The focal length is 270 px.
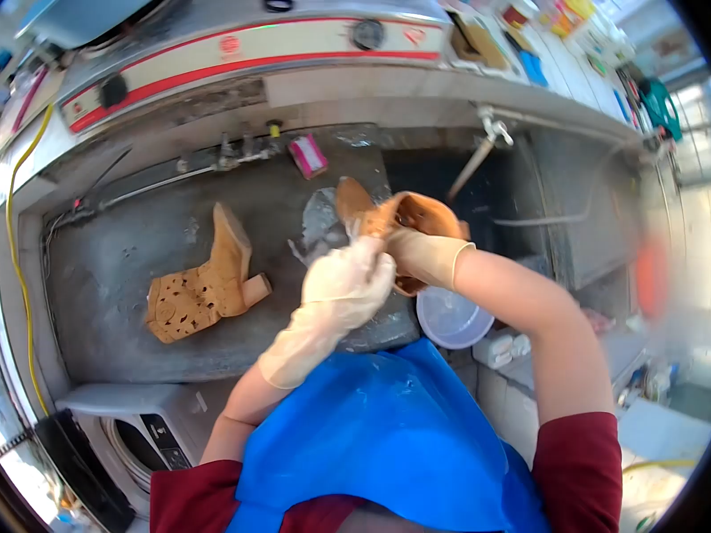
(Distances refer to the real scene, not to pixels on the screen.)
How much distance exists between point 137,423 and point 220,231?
0.530 metres

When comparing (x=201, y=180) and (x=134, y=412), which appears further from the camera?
(x=201, y=180)

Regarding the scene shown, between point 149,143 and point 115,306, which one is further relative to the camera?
point 115,306

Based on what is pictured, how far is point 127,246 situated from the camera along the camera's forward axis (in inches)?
22.81

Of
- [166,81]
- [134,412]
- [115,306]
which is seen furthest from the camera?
[115,306]

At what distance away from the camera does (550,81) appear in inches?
17.57

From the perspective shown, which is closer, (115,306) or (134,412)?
(134,412)

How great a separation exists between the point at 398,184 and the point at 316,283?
1236 millimetres

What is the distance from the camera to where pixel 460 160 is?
3.221 ft

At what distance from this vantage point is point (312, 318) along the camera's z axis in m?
0.284

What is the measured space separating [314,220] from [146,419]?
66.7 centimetres

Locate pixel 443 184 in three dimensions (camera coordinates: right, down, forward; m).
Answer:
(0.411, -0.373, 1.181)

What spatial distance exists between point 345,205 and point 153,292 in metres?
0.547

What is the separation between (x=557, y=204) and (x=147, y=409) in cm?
144.1

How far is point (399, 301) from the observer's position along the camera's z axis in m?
0.699

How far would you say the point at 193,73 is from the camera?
28.2 centimetres

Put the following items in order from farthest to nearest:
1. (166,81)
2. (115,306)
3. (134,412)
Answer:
(115,306) → (134,412) → (166,81)

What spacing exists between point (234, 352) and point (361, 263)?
52.6 cm

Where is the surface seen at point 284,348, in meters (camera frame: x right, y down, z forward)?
(-0.079, 0.093, 0.293)

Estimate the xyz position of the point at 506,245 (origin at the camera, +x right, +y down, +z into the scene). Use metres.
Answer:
(0.660, -0.086, 1.060)

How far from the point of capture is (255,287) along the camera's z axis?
57.9cm

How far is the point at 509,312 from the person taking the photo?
246 millimetres

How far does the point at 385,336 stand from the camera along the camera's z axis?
680 mm
